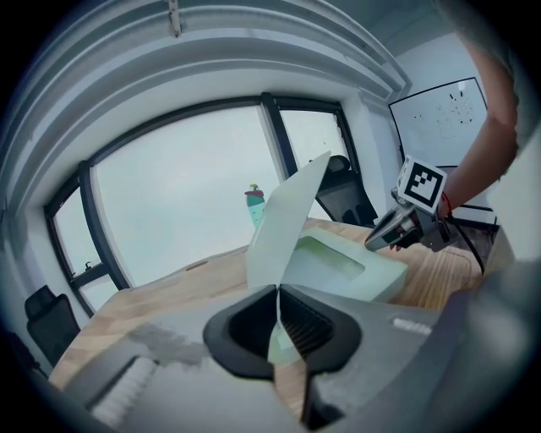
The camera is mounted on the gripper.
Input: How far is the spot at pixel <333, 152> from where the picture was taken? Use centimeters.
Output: 115.4cm
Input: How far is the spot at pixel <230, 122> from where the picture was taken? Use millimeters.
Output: 824mm
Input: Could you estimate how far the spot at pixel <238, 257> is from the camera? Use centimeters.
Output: 52.6cm
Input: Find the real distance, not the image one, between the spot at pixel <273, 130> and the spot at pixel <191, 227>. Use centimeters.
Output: 96.8cm
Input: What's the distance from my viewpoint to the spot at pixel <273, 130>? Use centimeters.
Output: 89.0cm
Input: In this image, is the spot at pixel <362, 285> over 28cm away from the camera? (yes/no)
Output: no
